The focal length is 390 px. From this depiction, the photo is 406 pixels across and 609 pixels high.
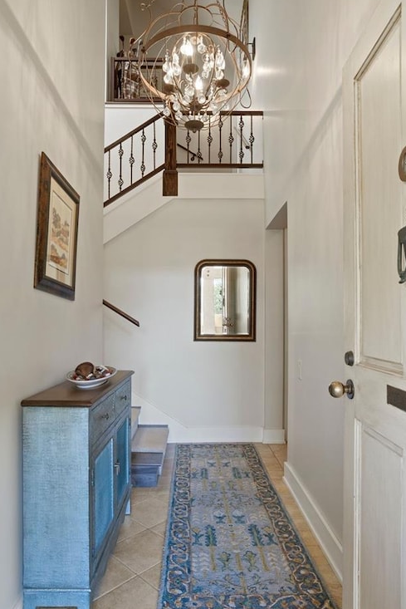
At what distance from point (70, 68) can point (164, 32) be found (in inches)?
23.6

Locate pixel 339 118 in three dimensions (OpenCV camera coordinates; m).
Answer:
(0.74, -1.00, 2.15)

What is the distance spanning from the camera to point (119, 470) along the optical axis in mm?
2338

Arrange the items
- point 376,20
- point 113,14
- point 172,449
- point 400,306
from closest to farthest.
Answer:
point 400,306, point 376,20, point 172,449, point 113,14

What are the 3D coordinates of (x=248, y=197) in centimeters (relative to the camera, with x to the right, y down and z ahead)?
(53, -124, 459)

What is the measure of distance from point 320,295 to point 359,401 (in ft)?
4.05

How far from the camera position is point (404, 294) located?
1.07m

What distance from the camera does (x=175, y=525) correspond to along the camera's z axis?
253cm

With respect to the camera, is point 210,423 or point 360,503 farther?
point 210,423

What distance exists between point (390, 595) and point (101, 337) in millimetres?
2551

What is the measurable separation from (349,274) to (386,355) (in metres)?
0.38

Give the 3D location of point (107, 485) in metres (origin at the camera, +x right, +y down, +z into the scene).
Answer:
(-0.51, 0.98, 2.01)

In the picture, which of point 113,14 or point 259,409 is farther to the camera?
point 113,14

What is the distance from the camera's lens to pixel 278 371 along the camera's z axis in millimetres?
4500

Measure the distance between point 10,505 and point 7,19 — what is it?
6.44ft

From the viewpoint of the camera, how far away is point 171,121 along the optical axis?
3.21 m

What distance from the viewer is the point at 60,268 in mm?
2161

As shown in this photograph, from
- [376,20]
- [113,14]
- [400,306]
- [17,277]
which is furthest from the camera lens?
[113,14]

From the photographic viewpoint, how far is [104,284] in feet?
15.1

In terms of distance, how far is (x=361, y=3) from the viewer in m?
1.86

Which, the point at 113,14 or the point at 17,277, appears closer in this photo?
the point at 17,277

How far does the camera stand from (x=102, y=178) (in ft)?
10.5

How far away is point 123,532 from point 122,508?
0.71 feet
